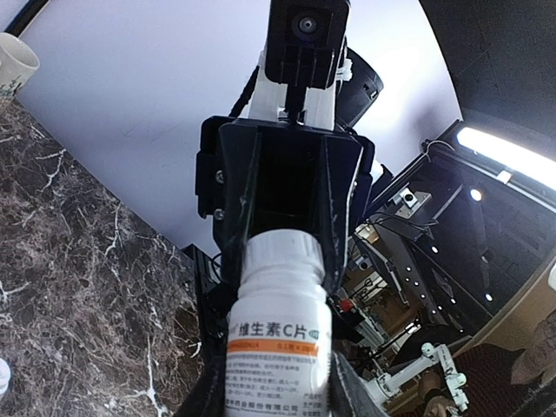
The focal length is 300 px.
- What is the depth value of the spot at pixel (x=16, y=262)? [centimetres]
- ~26.6 centimetres
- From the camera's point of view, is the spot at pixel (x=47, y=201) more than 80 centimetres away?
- No
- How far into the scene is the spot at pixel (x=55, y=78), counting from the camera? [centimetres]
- ~51.2 centimetres
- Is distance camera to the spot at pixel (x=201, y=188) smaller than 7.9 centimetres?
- No
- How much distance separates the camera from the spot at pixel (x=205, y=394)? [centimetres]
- ~6.8 centimetres
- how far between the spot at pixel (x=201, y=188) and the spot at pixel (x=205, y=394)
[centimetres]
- ~12.4 centimetres
